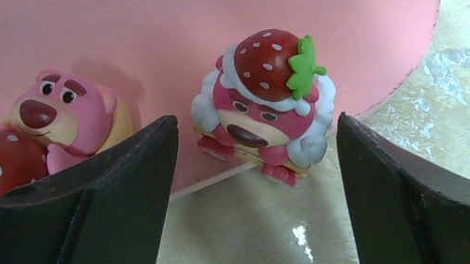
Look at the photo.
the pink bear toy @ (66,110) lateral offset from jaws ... 6.9 cm to the left.
